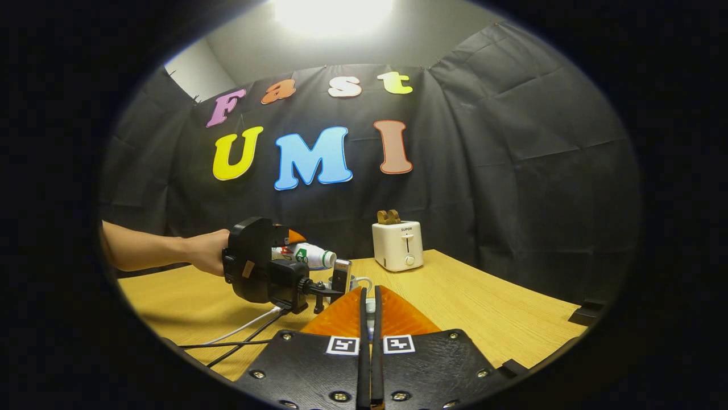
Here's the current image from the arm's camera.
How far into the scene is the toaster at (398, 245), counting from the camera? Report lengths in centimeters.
51.4
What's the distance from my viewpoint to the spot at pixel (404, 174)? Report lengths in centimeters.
80.3
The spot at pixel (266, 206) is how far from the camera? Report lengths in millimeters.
739
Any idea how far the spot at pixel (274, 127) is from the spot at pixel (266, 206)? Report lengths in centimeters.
49.0
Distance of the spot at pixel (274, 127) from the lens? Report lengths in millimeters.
792
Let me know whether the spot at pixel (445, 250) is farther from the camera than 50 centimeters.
Yes
